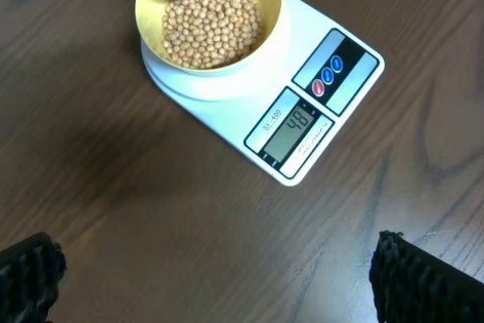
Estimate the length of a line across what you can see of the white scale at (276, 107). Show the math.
Actual span ≈ 15.1 cm
Edges: (210, 126), (303, 2)
Apparent span = √((303 − 210)² + (126 − 2)²) = 155 px
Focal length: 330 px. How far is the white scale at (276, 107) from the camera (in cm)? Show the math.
Depth = focal length × actual span ÷ apparent span = 330 × 15.1 ÷ 155 = 32.1 cm
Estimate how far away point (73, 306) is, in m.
0.30
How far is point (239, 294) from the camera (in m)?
0.29
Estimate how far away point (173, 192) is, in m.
0.32
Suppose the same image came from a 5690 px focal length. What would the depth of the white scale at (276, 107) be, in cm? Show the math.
Depth = focal length × actual span ÷ apparent span = 5690 × 15.1 ÷ 155 = 554.3 cm
